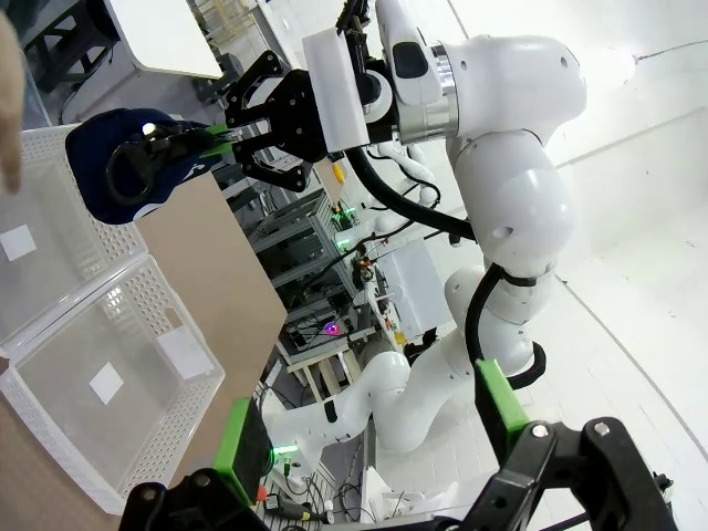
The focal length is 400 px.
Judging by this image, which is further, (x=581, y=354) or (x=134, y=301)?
(x=581, y=354)

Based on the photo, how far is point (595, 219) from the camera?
3.361m

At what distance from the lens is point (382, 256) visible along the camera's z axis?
2.848 m

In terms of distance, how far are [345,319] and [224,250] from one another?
6.227ft

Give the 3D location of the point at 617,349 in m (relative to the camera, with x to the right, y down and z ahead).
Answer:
(1.684, 0.490, 2.162)

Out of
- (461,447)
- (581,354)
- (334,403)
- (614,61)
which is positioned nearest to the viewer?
(334,403)

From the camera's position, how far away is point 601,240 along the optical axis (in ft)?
11.219

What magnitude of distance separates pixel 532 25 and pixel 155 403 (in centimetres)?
375.9

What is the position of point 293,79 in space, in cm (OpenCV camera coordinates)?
(-5.2, -16.4, 31.0)

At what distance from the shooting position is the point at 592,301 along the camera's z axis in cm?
280.6

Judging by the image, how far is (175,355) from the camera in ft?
1.830

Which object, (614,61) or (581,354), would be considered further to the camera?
(614,61)

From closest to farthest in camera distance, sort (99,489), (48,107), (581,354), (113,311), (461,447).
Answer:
(99,489) < (113,311) < (48,107) < (461,447) < (581,354)

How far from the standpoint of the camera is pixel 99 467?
0.356 m

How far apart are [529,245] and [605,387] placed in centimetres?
218.8

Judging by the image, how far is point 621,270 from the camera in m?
2.955

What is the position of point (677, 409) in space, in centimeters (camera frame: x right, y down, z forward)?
(162.6, 69.2, 146.5)

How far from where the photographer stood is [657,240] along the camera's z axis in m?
3.013

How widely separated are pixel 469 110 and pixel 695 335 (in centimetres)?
254.9

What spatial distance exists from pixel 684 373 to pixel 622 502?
2415mm

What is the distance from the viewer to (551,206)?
0.314 meters

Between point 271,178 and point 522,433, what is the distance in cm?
30.2

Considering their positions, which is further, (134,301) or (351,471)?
(351,471)
